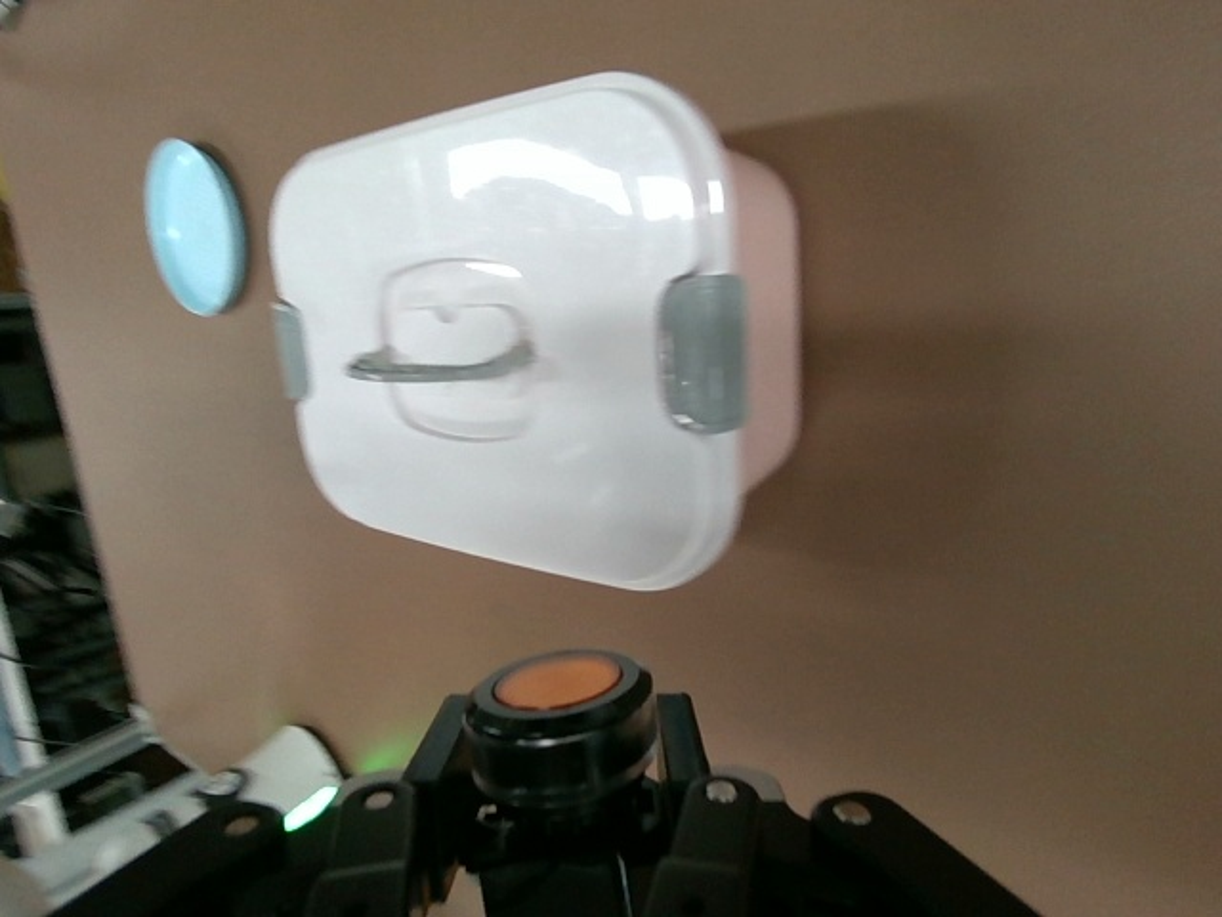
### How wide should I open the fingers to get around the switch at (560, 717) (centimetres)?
3.4

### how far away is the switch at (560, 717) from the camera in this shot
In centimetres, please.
12.6

